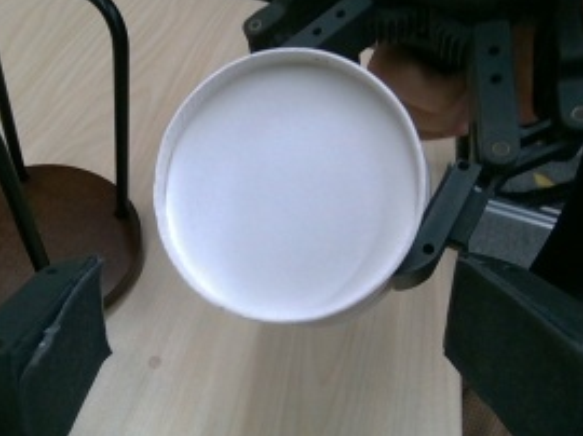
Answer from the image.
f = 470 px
How wide is the white paper cup at [292, 169] where the fingers would close on it?
(A) 86 mm (B) 24 mm (C) 37 mm (D) 56 mm
(A) 86 mm
